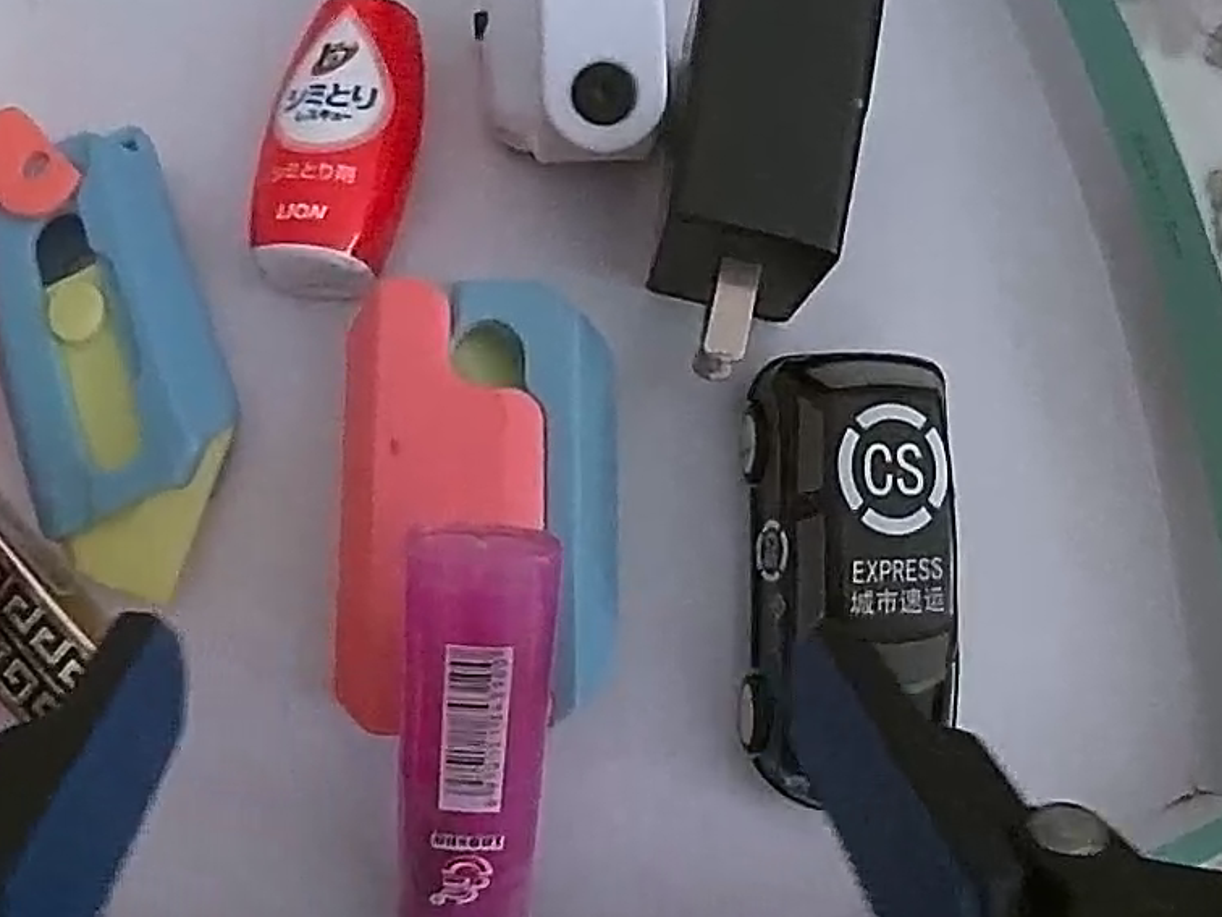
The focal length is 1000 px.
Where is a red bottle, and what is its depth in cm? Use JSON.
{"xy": [348, 112], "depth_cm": 16.4}
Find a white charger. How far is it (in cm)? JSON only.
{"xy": [573, 33], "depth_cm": 14.1}
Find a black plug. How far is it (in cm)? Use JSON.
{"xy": [787, 25], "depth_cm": 14.2}
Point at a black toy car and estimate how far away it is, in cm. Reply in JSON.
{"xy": [851, 471], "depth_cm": 13.5}
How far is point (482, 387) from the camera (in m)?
0.151
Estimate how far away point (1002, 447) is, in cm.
16.3
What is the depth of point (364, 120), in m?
0.164
